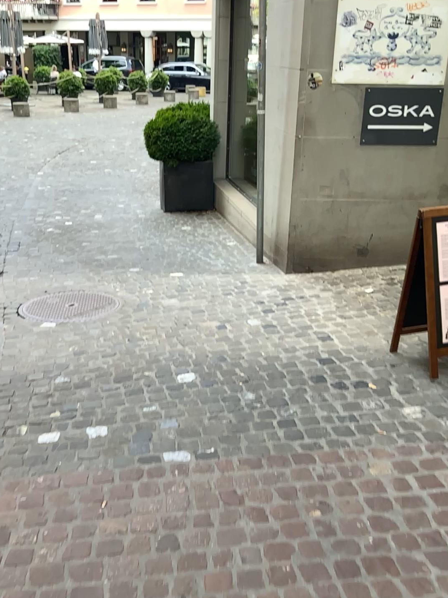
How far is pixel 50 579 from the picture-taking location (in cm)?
206

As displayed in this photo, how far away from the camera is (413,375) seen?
3.47m

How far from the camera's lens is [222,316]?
4356 mm

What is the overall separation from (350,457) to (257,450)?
1.26 feet

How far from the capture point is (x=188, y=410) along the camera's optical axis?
3.15m

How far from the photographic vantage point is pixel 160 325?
13.9 feet

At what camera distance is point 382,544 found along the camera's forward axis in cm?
219

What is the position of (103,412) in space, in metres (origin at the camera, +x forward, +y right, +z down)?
(3.12, -0.57, 0.54)

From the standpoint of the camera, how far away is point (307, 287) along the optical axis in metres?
4.90

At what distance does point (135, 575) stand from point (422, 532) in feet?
3.18

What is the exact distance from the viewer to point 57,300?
4.73m

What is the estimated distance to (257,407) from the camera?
10.4 feet

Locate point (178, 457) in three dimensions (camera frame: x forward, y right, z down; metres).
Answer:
(2.75, -0.19, 0.66)

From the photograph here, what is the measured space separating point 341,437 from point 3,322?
2.47 m

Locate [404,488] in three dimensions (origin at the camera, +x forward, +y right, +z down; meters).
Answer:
(2.48, 0.67, 0.70)

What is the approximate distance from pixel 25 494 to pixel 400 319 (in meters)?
2.16
